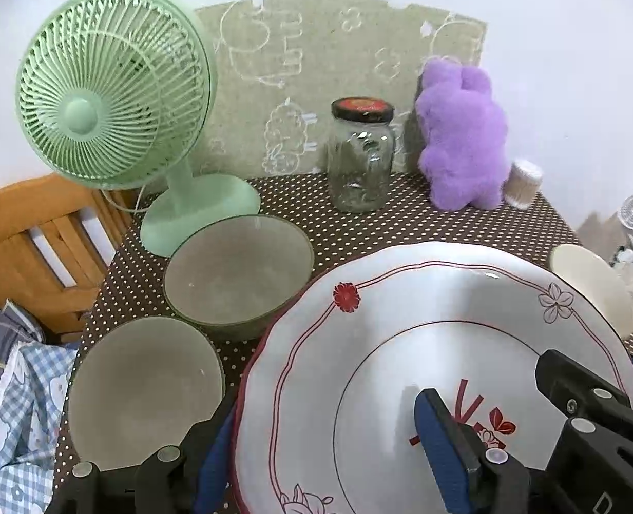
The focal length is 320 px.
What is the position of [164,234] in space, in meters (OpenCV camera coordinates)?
(-0.193, -0.034, 0.370)

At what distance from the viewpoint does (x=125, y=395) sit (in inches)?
7.42

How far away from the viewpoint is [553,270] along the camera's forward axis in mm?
238

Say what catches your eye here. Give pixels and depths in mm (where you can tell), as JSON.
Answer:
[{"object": "green fan", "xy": [119, 105], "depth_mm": 192}, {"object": "glass jar", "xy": [360, 156]}, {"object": "wooden chair", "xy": [16, 239]}]

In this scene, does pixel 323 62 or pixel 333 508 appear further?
pixel 323 62

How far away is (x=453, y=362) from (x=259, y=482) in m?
0.10

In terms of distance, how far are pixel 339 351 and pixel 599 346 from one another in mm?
124

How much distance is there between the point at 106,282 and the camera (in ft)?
1.10

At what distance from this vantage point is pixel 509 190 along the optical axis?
436 mm

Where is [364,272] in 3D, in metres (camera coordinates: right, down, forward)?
(0.021, 0.006, 0.135)

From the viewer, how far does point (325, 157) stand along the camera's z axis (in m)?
0.48

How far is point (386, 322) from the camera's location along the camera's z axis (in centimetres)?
13.3

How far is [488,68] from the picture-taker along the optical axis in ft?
1.23

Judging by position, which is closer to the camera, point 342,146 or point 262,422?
point 262,422

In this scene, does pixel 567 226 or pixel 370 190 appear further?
pixel 567 226

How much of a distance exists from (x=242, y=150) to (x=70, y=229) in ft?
1.18

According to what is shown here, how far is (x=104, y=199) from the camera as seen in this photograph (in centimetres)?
43.1

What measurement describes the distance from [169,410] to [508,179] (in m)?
0.54
